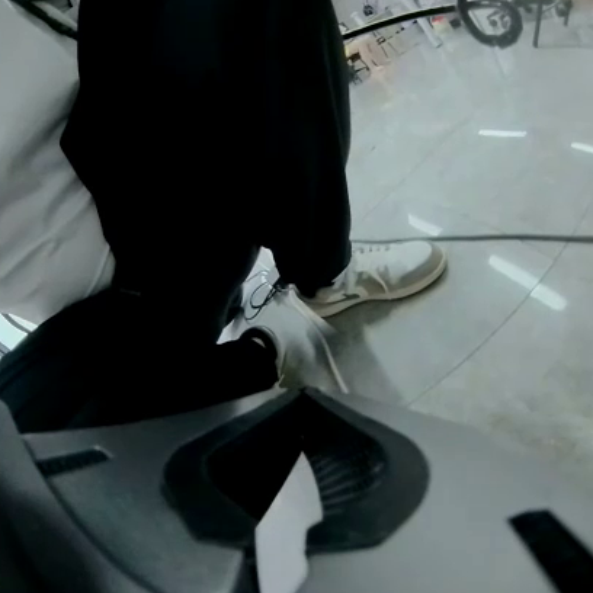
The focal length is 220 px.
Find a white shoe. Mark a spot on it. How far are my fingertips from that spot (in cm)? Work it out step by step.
Where the fingertips would meet: at (291, 382), depth ~ 10.7 cm
White shoe: at (384, 273), depth ~ 32.6 cm
Forward = object depth - fingertip depth = 32.6 - 10.7 = 21.9 cm
Right of the fingertips ~ 12.8 cm
Down from the fingertips ~ -6.0 cm
Distance = sqrt(forward**2 + right**2 + down**2) = sqrt(21.9**2 + 12.8**2 + (-6.0)**2) = 26.1 cm
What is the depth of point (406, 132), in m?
0.659
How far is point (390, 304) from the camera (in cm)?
34.7
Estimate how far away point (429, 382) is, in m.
0.237
